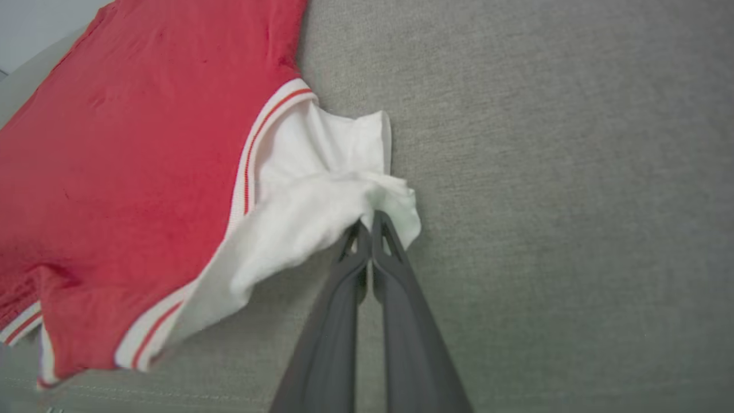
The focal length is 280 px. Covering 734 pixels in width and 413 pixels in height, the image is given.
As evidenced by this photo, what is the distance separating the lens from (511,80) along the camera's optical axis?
0.136 metres

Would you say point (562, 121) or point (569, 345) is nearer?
point (569, 345)

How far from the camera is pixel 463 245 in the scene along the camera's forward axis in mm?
121

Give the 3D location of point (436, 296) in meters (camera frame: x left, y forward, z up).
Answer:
(-0.030, 0.119, -0.040)

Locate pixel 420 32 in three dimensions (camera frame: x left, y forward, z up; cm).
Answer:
(-3.1, 15.9, 9.8)

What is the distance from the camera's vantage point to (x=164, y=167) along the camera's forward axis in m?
0.180

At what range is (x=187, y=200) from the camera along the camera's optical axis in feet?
0.549

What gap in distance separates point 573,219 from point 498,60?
0.285 ft

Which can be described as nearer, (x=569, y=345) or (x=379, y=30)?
(x=569, y=345)

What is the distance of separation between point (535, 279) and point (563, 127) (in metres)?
0.069

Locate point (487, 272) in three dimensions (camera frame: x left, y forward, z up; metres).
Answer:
(-0.051, 0.116, -0.029)

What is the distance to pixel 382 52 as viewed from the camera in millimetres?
161

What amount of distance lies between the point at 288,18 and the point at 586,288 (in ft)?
0.731

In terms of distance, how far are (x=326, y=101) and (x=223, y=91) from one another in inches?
3.19

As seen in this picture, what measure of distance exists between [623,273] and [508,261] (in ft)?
0.139

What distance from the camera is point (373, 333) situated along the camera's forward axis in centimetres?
12.1

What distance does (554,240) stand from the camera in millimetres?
113

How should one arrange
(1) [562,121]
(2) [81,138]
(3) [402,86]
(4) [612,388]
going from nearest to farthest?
(4) [612,388]
(1) [562,121]
(3) [402,86]
(2) [81,138]

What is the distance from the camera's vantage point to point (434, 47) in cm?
15.3

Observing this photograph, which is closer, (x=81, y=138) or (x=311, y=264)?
(x=311, y=264)

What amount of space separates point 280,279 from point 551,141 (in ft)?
0.465

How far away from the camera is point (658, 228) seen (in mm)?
104

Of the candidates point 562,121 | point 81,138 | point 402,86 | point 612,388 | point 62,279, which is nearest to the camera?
point 612,388
